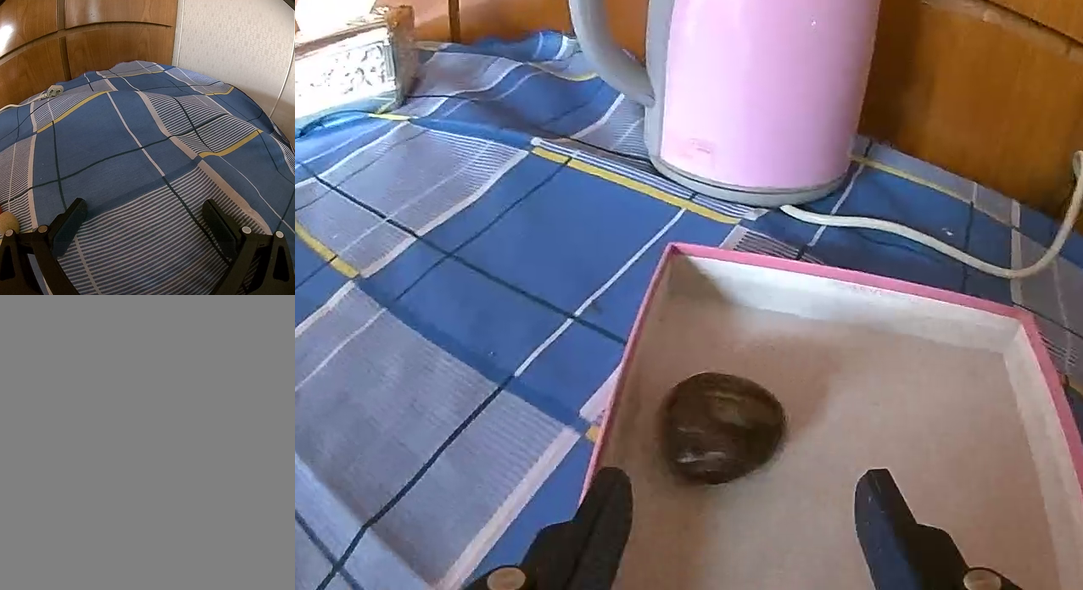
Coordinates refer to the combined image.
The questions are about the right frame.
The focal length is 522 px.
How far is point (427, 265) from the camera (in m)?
0.248
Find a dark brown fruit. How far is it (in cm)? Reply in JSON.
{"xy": [725, 439], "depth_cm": 17.3}
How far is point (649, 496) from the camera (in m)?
0.175
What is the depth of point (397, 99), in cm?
39.8
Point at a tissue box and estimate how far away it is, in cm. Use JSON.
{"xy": [335, 69], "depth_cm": 33.6}
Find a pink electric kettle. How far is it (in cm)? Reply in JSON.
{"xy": [754, 32], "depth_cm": 24.5}
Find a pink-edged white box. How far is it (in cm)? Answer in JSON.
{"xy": [1068, 422], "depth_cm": 19.2}
